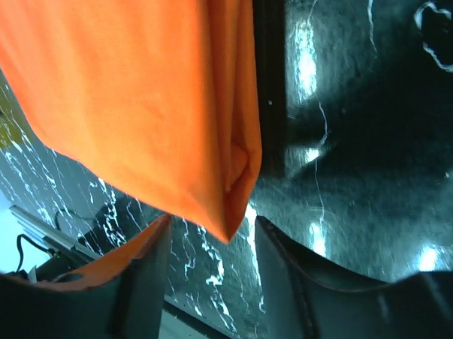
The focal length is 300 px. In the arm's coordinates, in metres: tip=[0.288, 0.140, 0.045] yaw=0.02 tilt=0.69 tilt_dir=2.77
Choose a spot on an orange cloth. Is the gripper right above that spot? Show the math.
Orange cloth: pixel (138, 88)
Where the gripper would land: (212, 221)
Gap right in the picture ≈ -0.038 m
Gap up in the picture ≈ 0.061 m
Picture right, in the arm's axes = (cos(yaw), sin(yaw)) = (cos(0.02), sin(0.02)) = (1.000, 0.020)
Picture up, in the arm's axes = (-sin(yaw), cos(yaw)) = (-0.020, 1.000)
Move = gap right × picture right + gap up × picture up = -0.038 × (1.000, 0.020) + 0.061 × (-0.020, 1.000) = (-0.039, 0.060) m
Goal = tip + move = (0.288, 0.140) + (-0.039, 0.060) = (0.249, 0.200) m
Length of the move = √((-0.039)² + 0.060²) = 0.072 m
Lined up (within 0.02 m)? 0.072 ≥ 0.02, so no
